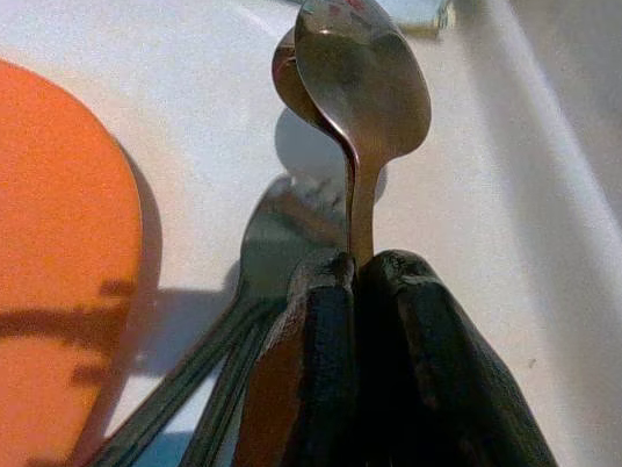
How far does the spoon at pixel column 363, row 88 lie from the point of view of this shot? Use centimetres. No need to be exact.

13 centimetres.

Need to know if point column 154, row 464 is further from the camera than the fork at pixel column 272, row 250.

No.

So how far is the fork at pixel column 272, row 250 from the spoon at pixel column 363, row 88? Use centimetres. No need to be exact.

5 centimetres.

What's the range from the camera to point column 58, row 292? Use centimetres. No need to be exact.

11 centimetres.

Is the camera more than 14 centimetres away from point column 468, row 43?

Yes.

